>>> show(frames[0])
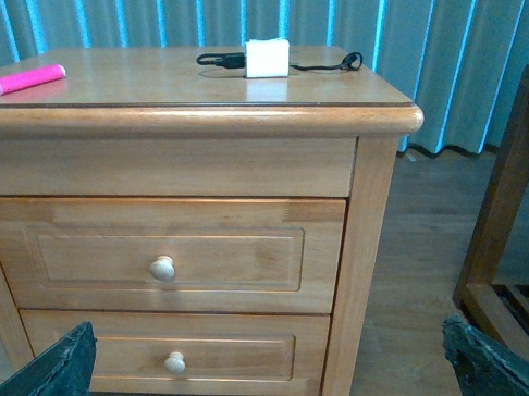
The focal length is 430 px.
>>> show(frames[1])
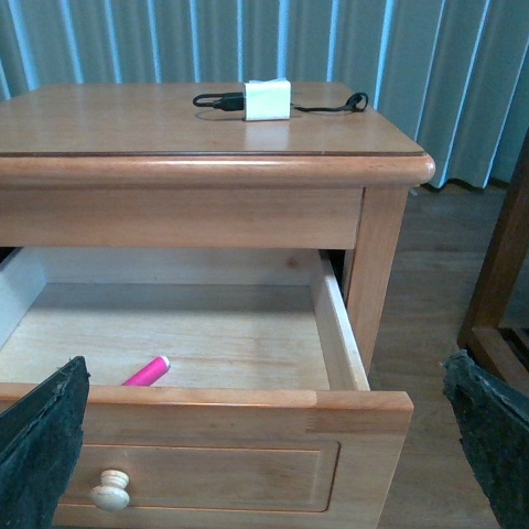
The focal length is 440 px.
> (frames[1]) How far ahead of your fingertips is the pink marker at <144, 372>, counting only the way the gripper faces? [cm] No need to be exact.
23
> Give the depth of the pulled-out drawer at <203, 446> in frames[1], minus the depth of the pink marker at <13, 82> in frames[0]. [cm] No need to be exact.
-15
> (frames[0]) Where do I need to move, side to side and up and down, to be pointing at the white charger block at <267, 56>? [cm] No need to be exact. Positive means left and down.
(-3, -1)
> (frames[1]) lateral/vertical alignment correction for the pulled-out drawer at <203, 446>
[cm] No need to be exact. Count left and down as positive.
(2, 17)
